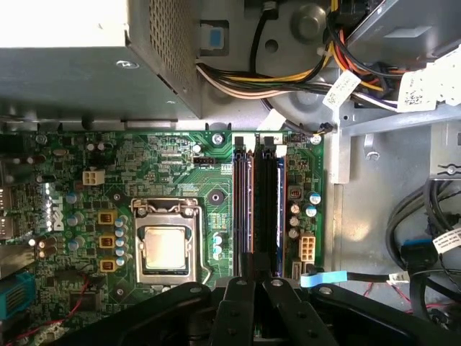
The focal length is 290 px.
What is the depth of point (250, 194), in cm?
20.0
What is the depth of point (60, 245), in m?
0.219
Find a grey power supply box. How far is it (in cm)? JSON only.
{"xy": [72, 65], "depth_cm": 8.2}
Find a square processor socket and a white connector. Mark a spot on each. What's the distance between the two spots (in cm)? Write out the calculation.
Square processor socket: at (163, 249), depth ≈ 21.3 cm
White connector: at (306, 249), depth ≈ 20.6 cm
Offset in the image plane ≈ 10.5 cm
Depth offset = 21.3 - 20.6 = 0.7 cm
Total distance = √(offset in the image plane² + depth offset²) = √(10.5² + 0.7²) = 10.5 cm
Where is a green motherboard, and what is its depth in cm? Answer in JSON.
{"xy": [180, 166], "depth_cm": 21.3}
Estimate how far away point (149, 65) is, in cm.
8.5
